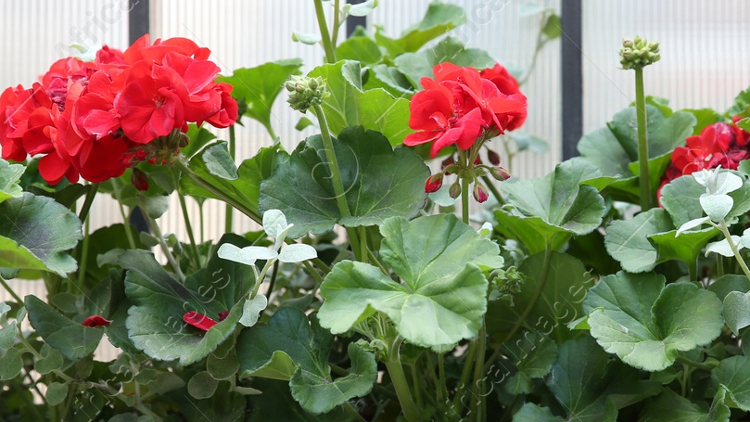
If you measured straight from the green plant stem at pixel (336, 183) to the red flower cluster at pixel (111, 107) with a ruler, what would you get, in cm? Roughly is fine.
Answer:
Around 10 centimetres
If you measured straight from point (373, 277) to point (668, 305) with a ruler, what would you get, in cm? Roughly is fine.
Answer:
Around 14 centimetres
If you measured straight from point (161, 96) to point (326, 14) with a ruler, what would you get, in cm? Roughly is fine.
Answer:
Around 26 centimetres
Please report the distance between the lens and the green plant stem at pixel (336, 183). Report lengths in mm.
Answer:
Around 554 millimetres
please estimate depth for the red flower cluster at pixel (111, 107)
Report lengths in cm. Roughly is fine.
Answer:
Around 53 centimetres
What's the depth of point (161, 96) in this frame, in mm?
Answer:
Around 539 millimetres
